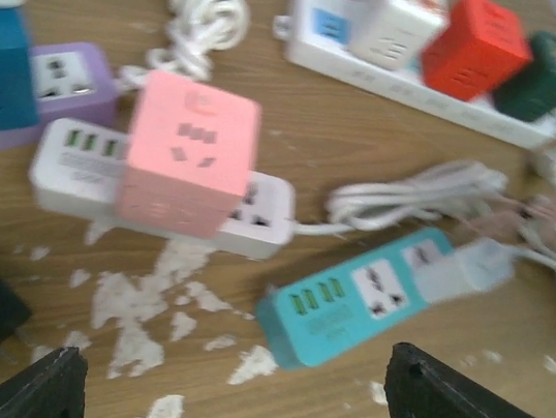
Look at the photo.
Prompt: Turn this picture upside down. Is the white power strip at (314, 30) then on the right or left of the white plug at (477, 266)?
Response: right

Prompt: A lid slides in horizontally and hides the white power strip only after hiding the white plug. From which side of the image does it enter: left or right?
Response: right

Prompt: Sweeping your gaze up the frame from its lower edge, which would you notice first, the white power strip or the white plug?
Response: the white plug

